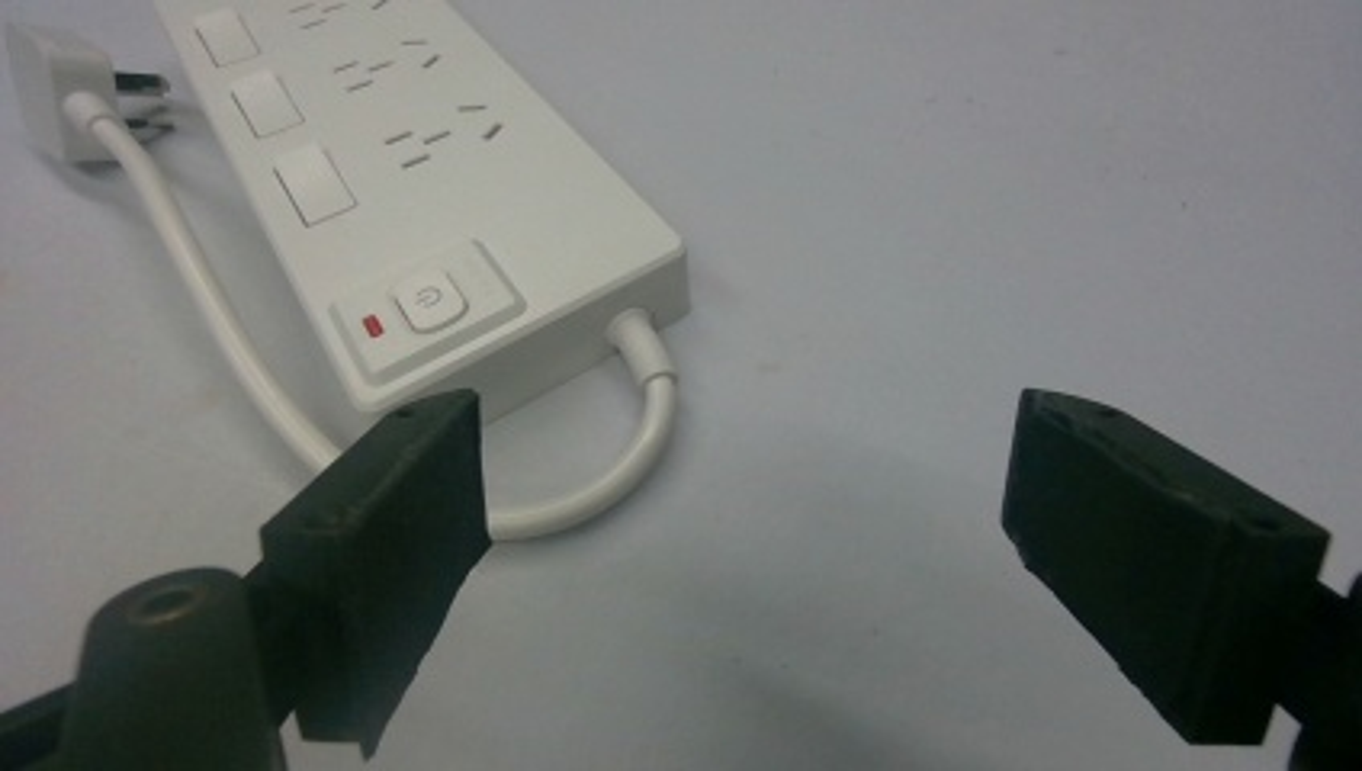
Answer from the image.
If a spotlight sweeping sideways lit the power button located at (432, 303) first and then the plug located at (59, 65), which way was it moving, right or left?
[A] right
[B] left
[B] left
If the aim is to nudge the power button located at (432, 303) so it ends up further from the plug located at (59, 65), should the gripper contact the power button located at (432, 303) on its right or left side from the camera's perspective?
[A] left
[B] right
[A] left
